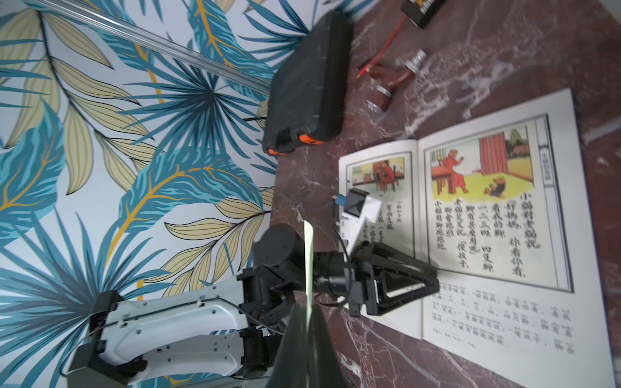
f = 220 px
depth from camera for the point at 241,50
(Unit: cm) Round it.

~71cm

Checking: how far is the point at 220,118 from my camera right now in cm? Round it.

~80cm

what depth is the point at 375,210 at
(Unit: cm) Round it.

~28cm

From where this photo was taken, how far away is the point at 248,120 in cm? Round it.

~86cm

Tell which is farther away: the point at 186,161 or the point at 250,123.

The point at 250,123

